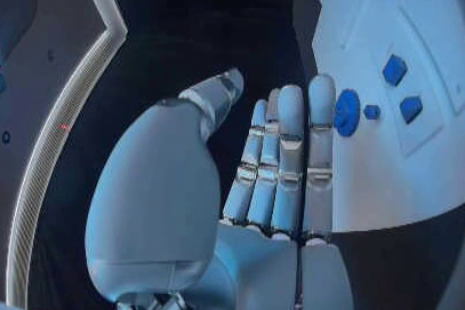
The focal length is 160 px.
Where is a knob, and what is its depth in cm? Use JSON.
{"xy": [346, 112], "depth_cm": 17.6}
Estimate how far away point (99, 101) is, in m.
1.18
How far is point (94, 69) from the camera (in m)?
1.27
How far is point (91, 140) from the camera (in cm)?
102.6
